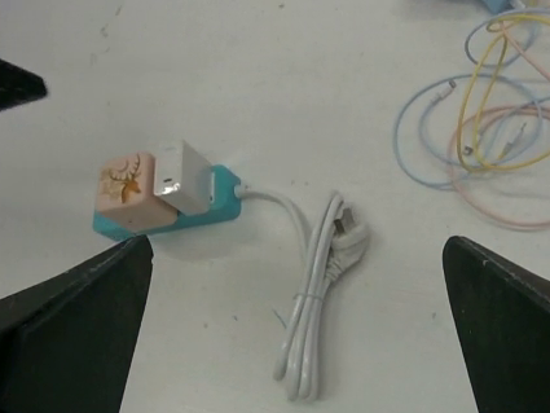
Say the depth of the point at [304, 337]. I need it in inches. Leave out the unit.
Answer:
17
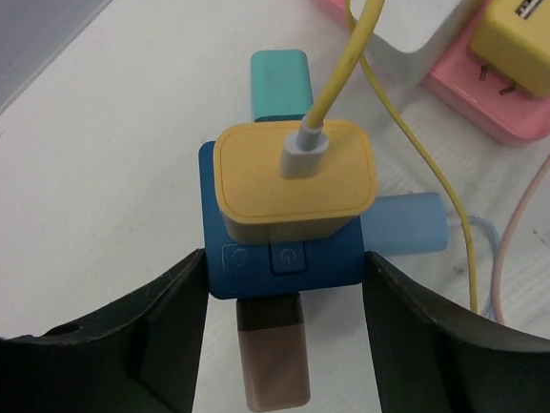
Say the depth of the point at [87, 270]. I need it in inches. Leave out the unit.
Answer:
10
